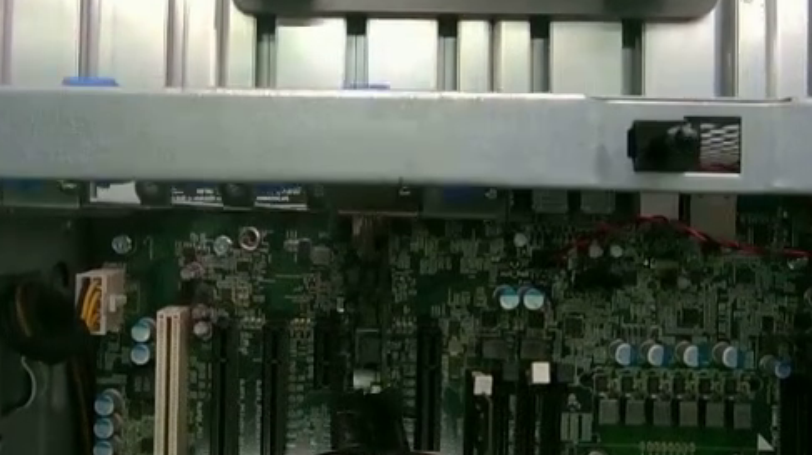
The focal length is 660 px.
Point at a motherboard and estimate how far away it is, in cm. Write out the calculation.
Pixel: (591, 334)
Edge pixels: (97, 353), (792, 373)
Size in the image = sqrt((792 - 97)^2 + (373 - 353)^2) = 695 px
Physical size: about 27.4 cm
Depth = focal length * physical size / size in the image = 660 * 27.4 / 695 = 26.0 cm
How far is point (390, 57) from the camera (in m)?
0.29
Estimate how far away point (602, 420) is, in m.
0.26
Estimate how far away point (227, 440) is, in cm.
26.4
